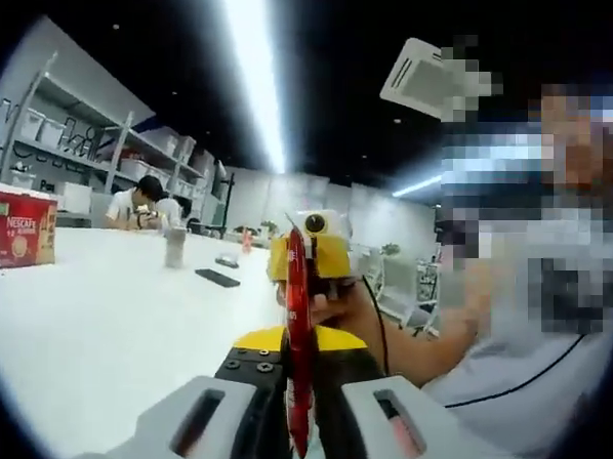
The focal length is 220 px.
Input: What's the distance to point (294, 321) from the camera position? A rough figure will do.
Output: Roughly 0.1m
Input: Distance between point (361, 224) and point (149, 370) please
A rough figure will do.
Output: Roughly 5.0m
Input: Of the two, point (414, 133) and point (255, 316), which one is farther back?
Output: Point (414, 133)
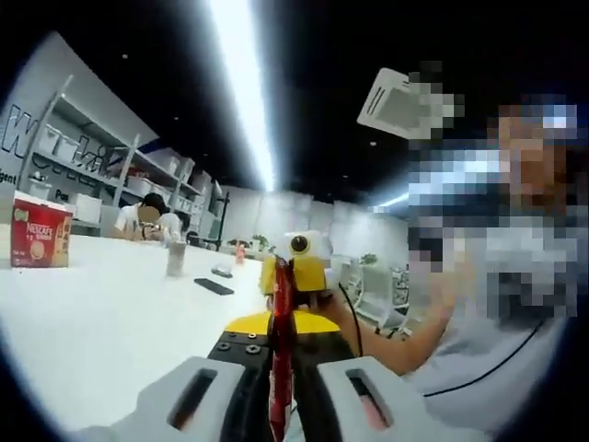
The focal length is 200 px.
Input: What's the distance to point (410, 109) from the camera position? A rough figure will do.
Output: Roughly 1.5m
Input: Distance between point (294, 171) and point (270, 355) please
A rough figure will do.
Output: Roughly 4.4m
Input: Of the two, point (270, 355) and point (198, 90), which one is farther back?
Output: Point (198, 90)
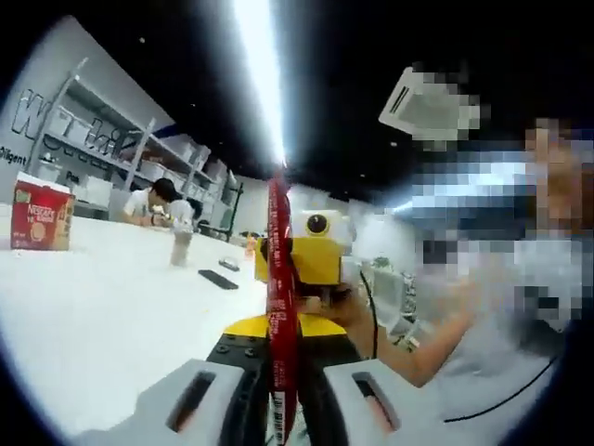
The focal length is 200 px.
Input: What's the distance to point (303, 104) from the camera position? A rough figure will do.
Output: Roughly 2.2m
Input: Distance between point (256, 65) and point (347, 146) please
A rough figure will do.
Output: Roughly 2.0m
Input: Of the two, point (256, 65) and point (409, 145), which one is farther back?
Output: Point (409, 145)
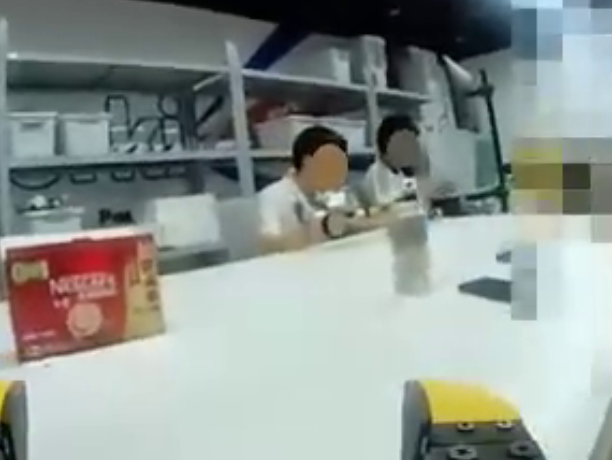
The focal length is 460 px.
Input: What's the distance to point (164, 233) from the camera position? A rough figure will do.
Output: Roughly 2.5m
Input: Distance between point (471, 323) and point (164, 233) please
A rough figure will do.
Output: Roughly 2.2m
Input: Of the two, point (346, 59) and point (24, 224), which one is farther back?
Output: Point (346, 59)
